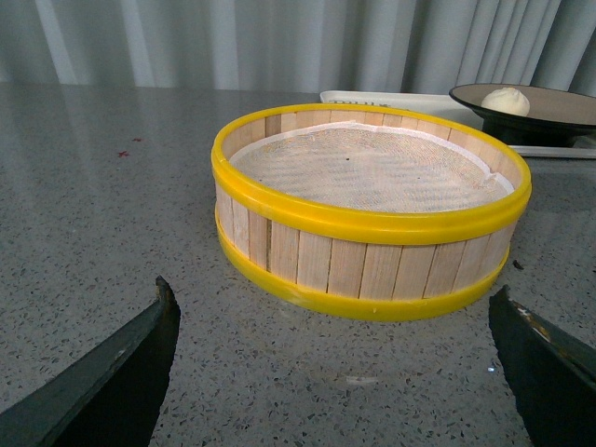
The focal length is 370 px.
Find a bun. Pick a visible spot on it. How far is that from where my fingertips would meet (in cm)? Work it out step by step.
Where the fingertips would meet: pixel (330, 307), depth: about 10.2 cm
Bun: pixel (505, 99), depth: about 46.5 cm
Ahead = object depth - fingertip depth = 46.5 - 10.2 = 36.3 cm
Right of the fingertips: about 25.4 cm
Down from the fingertips: about -18.5 cm
Straight-line distance = sqrt(ahead^2 + right^2 + down^2) = sqrt(36.3^2 + 25.4^2 + (-18.5)^2) = 48.0 cm
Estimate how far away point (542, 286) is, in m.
0.24
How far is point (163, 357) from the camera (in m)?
0.09
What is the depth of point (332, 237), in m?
0.18
